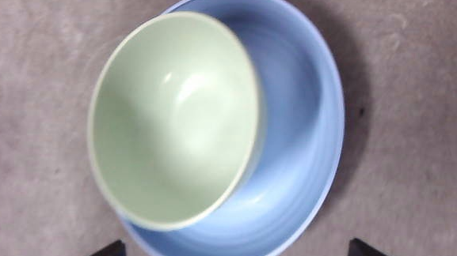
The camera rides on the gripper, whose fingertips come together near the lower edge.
forward gap from the gripper tips along the gripper's axis to the bowl located at x=175, y=119: 7.1 inches
the bowl located at x=175, y=119 offset from gripper (L/R): left: 2.0 inches
the bowl located at x=175, y=119 up/down from approach axis (gripper frame): up: 0.1 inches
